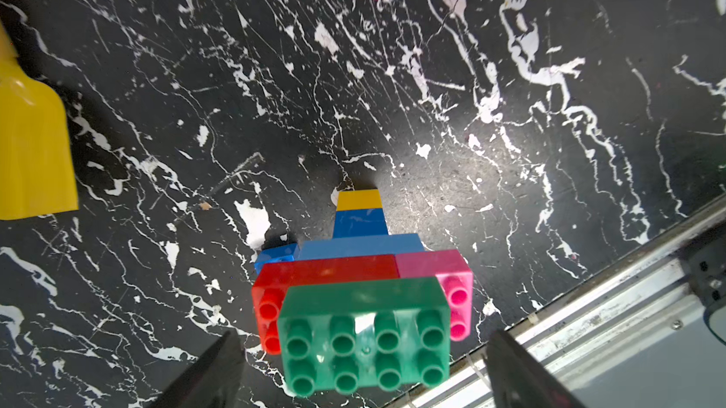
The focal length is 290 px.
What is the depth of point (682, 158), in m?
0.236
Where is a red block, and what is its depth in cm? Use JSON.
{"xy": [279, 276], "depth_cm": 12.9}
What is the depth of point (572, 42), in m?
0.208
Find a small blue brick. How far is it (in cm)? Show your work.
Location: (363, 222)
Edges: (334, 224), (385, 221)
Size in the image = √((385 − 334)² + (224 − 221)²) = 51 px
True size ≈ 3.3 cm
Distance = focal length × true size ÷ size in the image = 290 × 3.3 ÷ 51 = 18.8 cm
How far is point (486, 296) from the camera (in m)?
0.264
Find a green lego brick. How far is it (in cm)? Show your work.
Location: (363, 333)
Edges: (281, 342), (448, 331)
Size in the image = √((448 − 281)² + (342 − 331)²) = 167 px
True size ≈ 5.9 cm
Distance = focal length × true size ÷ size in the image = 290 × 5.9 ÷ 167 = 10.2 cm
